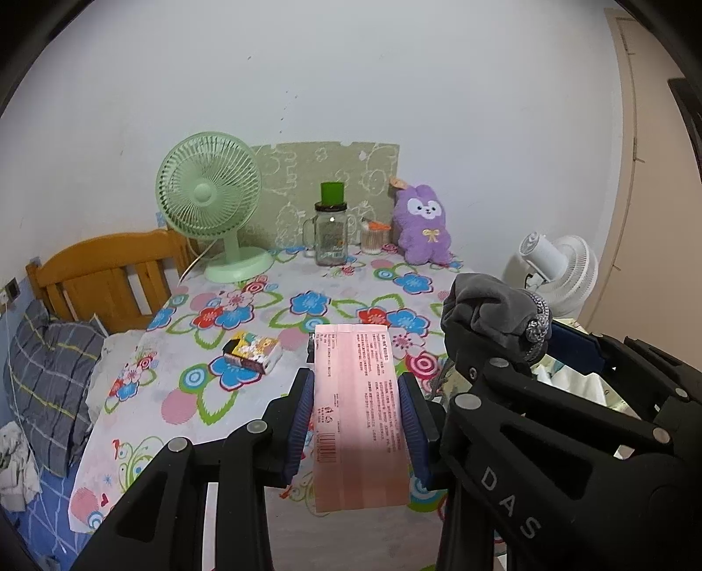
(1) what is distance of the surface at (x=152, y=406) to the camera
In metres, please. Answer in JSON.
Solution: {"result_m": 0.27}
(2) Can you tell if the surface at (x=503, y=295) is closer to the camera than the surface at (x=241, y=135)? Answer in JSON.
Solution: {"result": true}
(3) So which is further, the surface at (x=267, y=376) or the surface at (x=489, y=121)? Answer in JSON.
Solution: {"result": "surface at (x=489, y=121)"}
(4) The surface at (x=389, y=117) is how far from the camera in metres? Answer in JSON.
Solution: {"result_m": 0.56}
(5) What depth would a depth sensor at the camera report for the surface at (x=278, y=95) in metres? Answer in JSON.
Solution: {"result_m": 0.49}
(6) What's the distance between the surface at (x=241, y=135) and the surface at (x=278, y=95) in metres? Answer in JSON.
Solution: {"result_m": 0.14}
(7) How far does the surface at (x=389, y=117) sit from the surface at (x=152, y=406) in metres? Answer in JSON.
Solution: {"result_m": 0.77}
